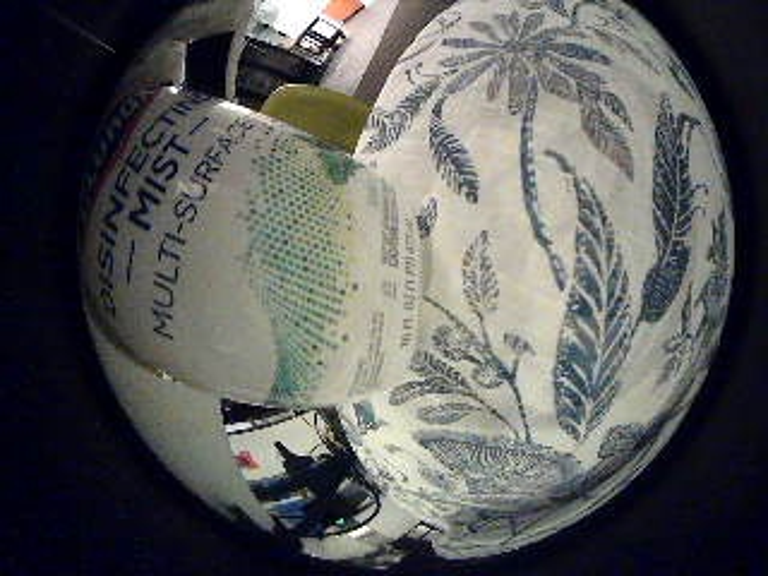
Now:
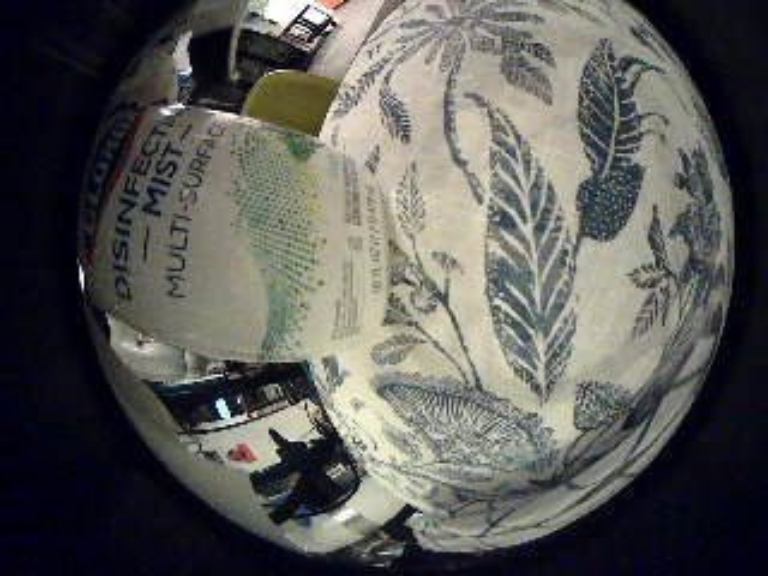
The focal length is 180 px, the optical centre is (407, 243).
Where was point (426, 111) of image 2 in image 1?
[495, 165]
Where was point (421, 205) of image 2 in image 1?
[494, 283]
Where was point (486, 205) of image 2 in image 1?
[567, 292]
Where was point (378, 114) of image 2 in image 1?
[430, 156]
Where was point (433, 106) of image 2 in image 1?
[504, 160]
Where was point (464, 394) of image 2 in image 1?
[514, 447]
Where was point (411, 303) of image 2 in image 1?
[473, 378]
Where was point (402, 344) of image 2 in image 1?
[455, 410]
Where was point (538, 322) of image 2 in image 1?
[591, 391]
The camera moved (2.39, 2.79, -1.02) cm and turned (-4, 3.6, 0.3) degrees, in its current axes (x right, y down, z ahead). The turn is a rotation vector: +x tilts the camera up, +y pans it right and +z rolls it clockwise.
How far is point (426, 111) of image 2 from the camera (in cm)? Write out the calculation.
In image 1: (495, 165)
Lens distortion: too large to triangulate
Estimated depth ≈ 7.7 cm
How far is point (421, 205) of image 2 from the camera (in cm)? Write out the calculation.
In image 1: (494, 283)
Lens distortion: small
Corrected for the turn = (494, 283) rotated by (4, -3.6, -0.3) degrees = (480, 269)
Disparity in y = 269 - 205 = 64 px
Pixels from centre = 269 - 243 = 26 px
Depth = (focal length × move down - pixels from centre × move ahead) / disparity = (180 × 2.79 - 26 × (-1.02)) / 64 = (502.2 - (-26.52)) / 64 = 528.72 / 64 = 8.3 cm
